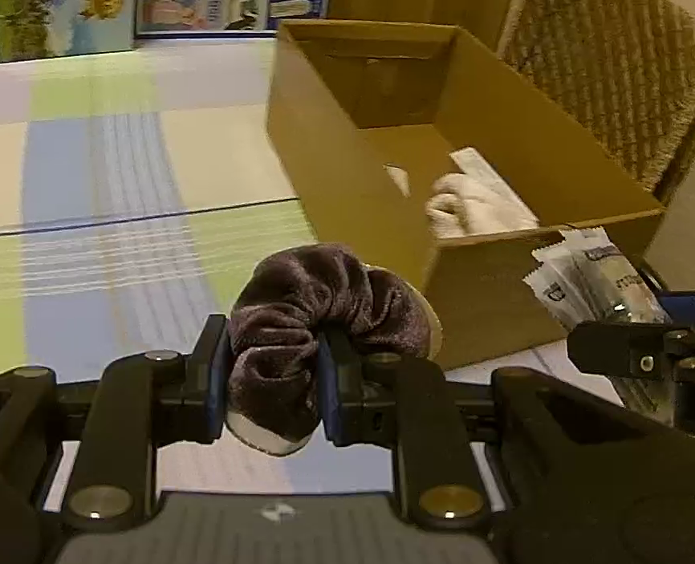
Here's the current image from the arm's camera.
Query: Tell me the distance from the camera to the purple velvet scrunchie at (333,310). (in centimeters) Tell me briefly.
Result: About 14.4 cm.
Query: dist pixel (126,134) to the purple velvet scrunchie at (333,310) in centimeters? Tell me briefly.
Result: approx 50.7 cm
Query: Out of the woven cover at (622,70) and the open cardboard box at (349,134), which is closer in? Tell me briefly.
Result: The open cardboard box.
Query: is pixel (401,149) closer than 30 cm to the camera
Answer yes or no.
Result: no
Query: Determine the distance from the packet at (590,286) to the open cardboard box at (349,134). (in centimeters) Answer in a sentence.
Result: The distance is about 24.6 cm.
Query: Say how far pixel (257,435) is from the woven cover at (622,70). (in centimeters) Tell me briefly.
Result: Roughly 92.1 cm in a straight line.
